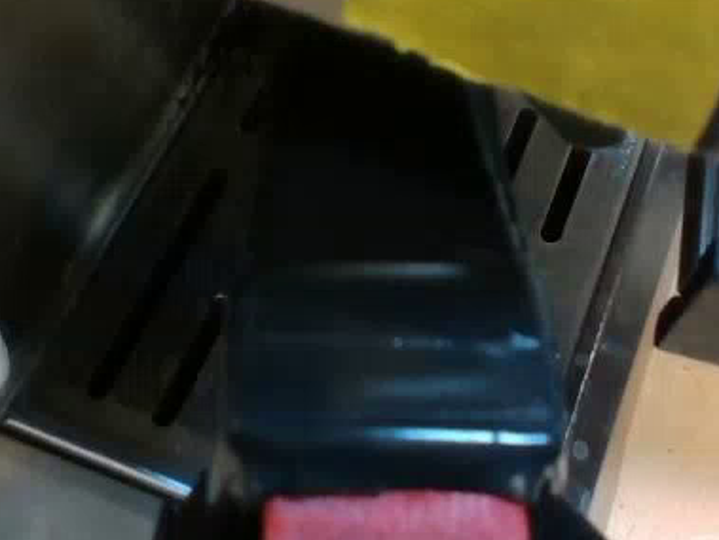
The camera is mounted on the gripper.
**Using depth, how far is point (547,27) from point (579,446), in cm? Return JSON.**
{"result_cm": 19.3}

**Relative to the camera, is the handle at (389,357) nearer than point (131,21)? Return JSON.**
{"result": true}

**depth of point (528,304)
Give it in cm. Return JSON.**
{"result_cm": 8.8}

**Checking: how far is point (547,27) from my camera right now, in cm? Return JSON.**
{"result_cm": 7.3}

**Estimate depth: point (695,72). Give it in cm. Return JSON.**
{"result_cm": 7.2}

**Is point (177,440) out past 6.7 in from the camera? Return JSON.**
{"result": true}

